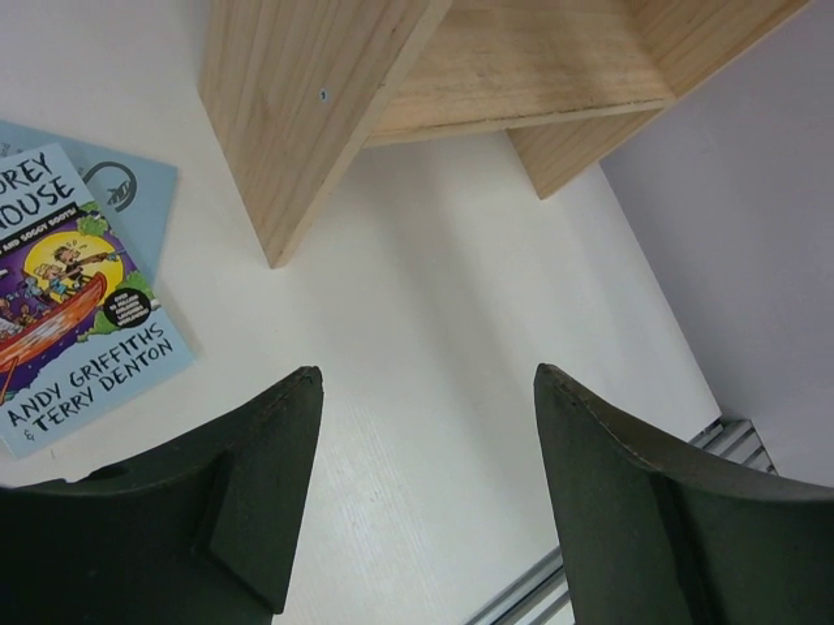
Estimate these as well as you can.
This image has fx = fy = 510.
The straight-line distance between the gripper tips and the light blue book @ (87,337) is 333 millimetres.
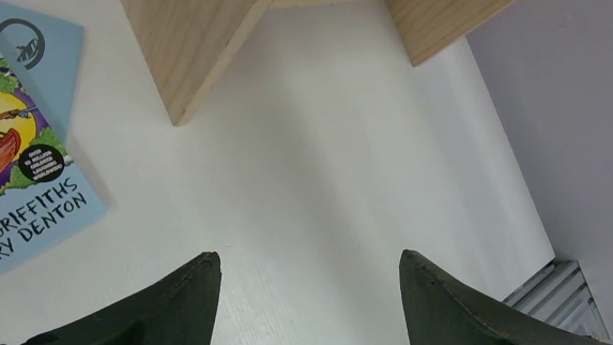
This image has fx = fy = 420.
The straight-line distance between the gripper tips and the light blue book @ (26,196) is 289 millimetres.
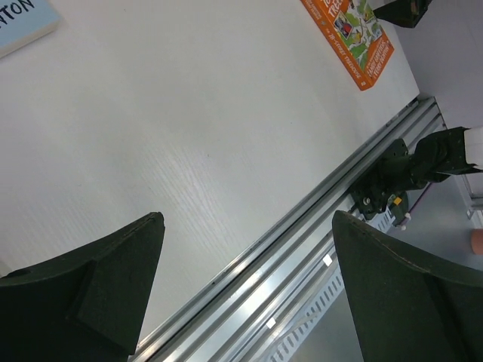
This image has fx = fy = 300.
The straight-line distance between the gripper tips and the light blue book is 267 millimetres.
